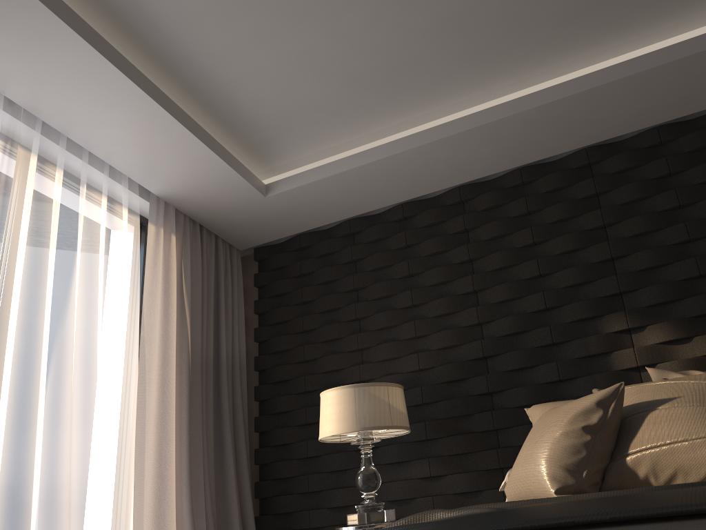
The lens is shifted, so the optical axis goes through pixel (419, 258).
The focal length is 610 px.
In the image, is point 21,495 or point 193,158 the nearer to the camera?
point 21,495

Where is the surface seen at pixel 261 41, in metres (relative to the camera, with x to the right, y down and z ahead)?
(-0.72, -0.99, 2.76)

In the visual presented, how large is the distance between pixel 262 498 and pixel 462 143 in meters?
2.50

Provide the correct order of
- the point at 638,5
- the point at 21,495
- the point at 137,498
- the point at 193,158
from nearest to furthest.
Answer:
the point at 21,495
the point at 638,5
the point at 137,498
the point at 193,158

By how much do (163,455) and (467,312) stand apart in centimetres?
181

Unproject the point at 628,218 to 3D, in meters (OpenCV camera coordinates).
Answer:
(1.15, -0.22, 3.35)

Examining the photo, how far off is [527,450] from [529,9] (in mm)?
1905

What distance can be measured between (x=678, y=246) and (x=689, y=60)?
0.94 m

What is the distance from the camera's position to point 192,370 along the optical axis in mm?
3558

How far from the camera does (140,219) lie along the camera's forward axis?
3755mm

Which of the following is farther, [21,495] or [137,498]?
[137,498]

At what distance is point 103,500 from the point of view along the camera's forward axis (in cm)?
284

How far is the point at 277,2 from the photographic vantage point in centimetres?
256

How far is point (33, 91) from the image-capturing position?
264cm

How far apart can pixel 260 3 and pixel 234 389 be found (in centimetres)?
243

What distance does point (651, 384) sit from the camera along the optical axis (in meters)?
2.25

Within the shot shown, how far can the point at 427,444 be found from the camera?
345cm

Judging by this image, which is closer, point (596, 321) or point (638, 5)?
point (638, 5)

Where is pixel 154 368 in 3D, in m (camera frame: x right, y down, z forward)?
(-1.43, 0.59, 3.27)

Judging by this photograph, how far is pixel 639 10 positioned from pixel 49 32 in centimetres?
252

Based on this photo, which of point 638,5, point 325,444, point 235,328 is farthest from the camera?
point 235,328

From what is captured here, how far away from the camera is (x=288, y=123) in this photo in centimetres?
336

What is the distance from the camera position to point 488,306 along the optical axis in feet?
11.5
